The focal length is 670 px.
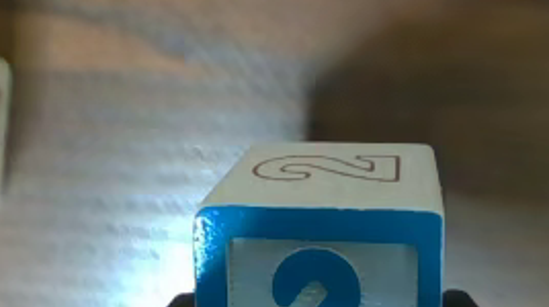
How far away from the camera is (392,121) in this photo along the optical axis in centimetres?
11.7

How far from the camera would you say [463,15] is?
11.0 centimetres

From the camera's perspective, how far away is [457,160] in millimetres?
115

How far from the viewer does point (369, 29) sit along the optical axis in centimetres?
11.5

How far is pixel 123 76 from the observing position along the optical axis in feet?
0.417

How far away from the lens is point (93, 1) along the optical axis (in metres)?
0.126

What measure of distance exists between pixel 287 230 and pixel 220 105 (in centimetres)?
5.1

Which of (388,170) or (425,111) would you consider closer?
(388,170)

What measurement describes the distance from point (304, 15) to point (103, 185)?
0.052 m

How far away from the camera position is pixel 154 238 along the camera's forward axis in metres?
0.132

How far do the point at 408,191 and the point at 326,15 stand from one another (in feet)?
0.149

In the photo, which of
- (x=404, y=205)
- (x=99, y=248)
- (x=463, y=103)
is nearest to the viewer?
(x=404, y=205)

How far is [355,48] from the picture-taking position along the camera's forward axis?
0.380ft

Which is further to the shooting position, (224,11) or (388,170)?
(224,11)

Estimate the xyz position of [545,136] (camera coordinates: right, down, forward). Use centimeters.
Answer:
(4.6, -0.3, 11.1)

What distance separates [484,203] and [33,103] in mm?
88

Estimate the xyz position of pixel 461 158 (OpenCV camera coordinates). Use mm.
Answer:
(33, 1, 115)

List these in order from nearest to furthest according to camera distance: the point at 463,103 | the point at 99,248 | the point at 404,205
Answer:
the point at 404,205, the point at 463,103, the point at 99,248

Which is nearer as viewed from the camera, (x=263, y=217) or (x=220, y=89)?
(x=263, y=217)

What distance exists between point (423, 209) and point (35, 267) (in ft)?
0.304

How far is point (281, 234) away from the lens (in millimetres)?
78

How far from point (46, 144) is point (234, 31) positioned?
0.045 meters

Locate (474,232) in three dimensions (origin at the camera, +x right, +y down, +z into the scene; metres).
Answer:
(0.036, 0.014, 0.117)
